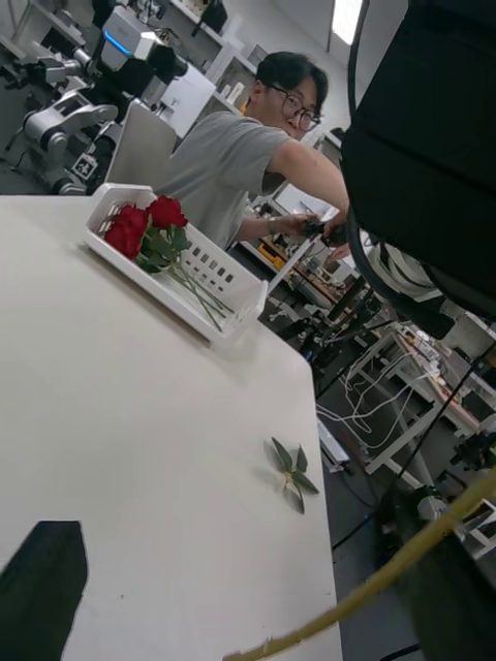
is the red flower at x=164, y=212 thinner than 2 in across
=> No.
